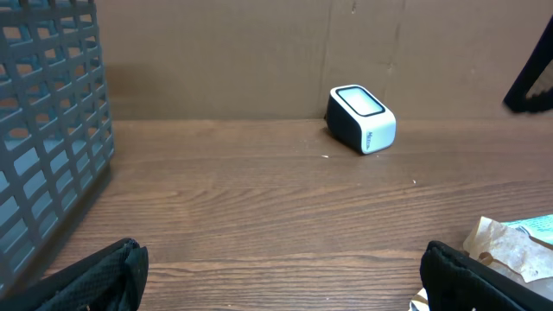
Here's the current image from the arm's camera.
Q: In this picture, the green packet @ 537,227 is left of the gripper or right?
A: right
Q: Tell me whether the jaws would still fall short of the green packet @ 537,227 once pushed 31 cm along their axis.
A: no
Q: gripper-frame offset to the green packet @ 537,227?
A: right 29.3 cm, down 13.8 cm, forward 17.6 cm
